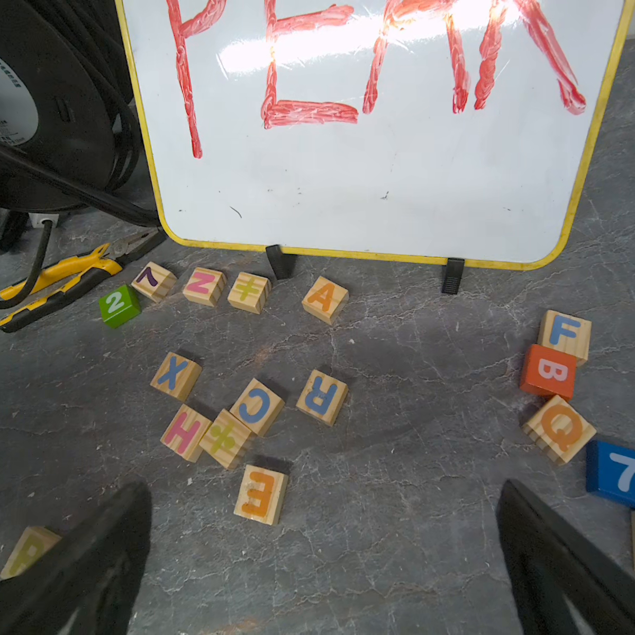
[request] Along the approach axis only, how far from the fingertips to the sign block at (264,483)? Answer in a sentence.
[reply] Counting only the direction the gripper points, the sign block at (264,483) is ahead of the jaw tips by 10.7 cm.
[request] Along the approach axis only, how far from the fingertips to the whiteboard at (429,175)? Answer in a sentence.
[reply] Counting only the direction the gripper points, the whiteboard at (429,175) is ahead of the jaw tips by 23.1 cm.
[request] Along the approach axis only, how far from the fingertips to the cube at (620,468)? Answer in a sentence.
[reply] Counting only the direction the gripper points, the cube at (620,468) is ahead of the jaw tips by 9.3 cm.
